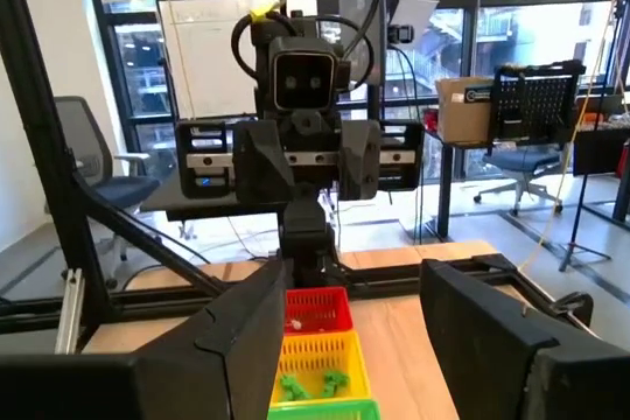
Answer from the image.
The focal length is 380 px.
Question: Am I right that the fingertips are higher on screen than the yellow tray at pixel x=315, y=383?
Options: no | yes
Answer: yes

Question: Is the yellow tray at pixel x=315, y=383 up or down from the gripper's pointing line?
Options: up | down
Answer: down

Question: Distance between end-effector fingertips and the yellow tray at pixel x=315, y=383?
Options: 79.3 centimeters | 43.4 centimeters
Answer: 43.4 centimeters

